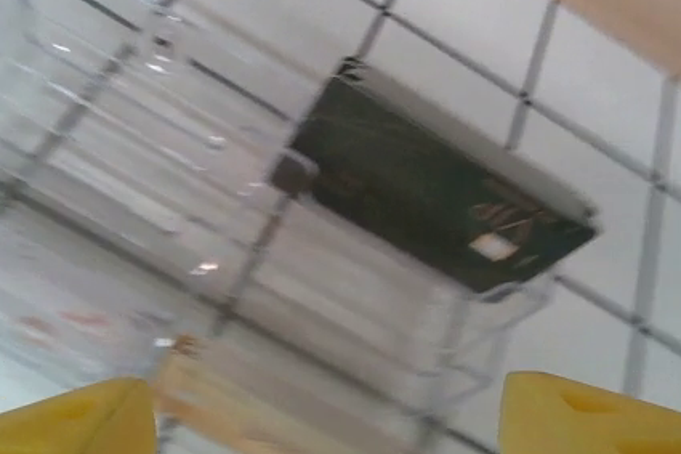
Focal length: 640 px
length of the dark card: 91 millimetres.
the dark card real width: 45 millimetres.
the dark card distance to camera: 189 millimetres.
